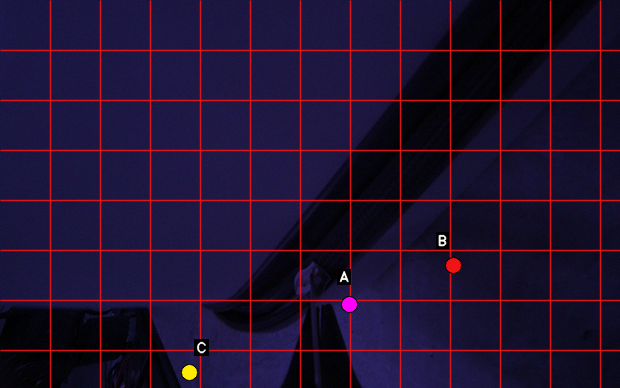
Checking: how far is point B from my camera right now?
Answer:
149 mm
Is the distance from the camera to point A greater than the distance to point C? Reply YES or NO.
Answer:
NO
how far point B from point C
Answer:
324 mm
